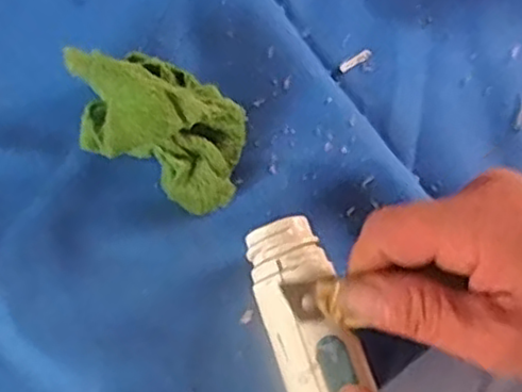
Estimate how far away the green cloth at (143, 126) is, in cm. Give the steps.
Edges: (62, 55), (239, 162)
Actual span ≈ 9.1 cm
Apparent span = √((239 - 62)² + (162 - 55)²) = 207 px
Focal length ≈ 710 px
Depth = focal length × actual span / apparent span = 710 × 9.1 / 207 = 31.2 cm
